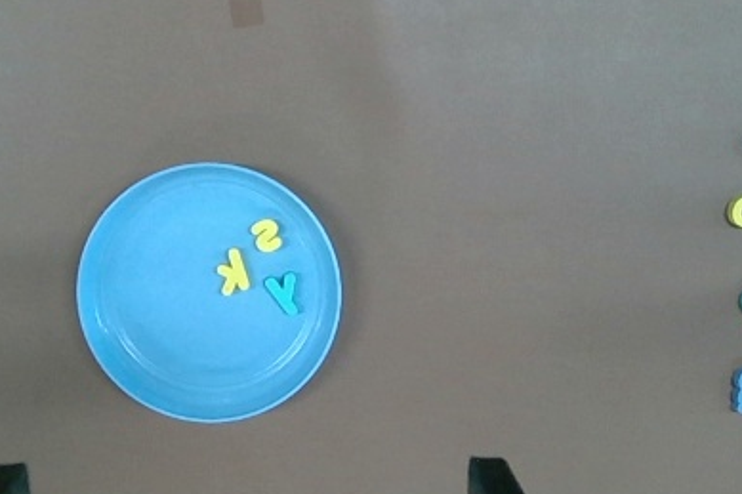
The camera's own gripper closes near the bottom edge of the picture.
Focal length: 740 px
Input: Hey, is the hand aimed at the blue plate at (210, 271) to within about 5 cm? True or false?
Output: False.
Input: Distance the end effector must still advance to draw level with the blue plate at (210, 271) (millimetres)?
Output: 404
